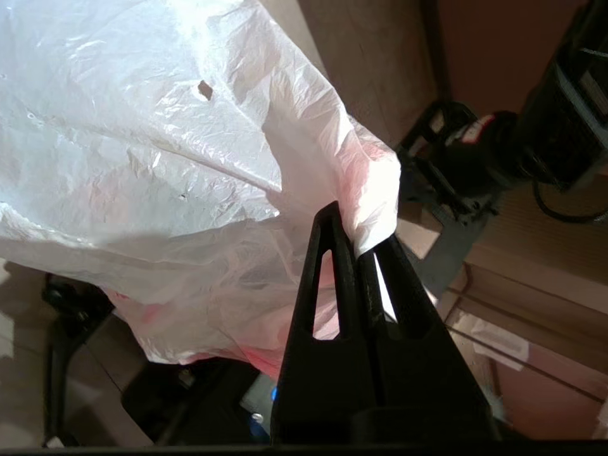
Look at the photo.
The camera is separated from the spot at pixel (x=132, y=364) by 528 millimetres.
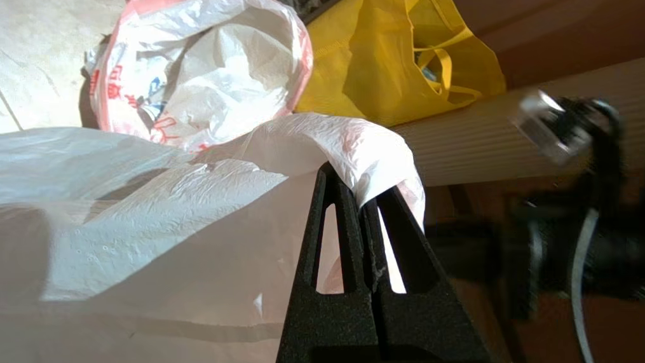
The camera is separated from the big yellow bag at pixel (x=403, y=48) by 611 millimetres.
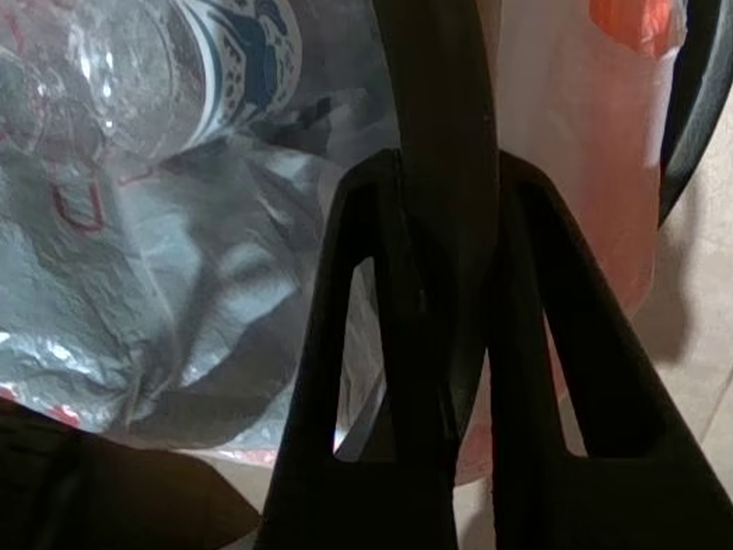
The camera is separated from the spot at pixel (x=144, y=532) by 653 millimetres.
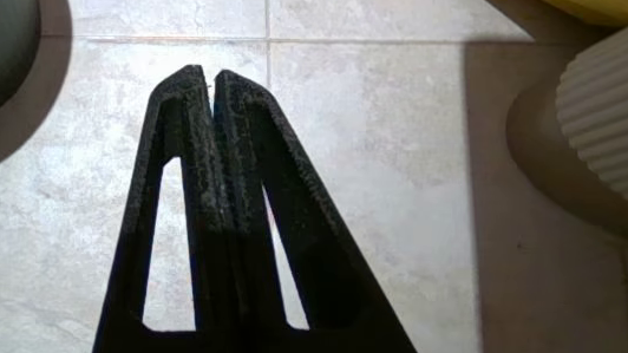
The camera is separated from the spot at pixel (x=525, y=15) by 750 millimetres.
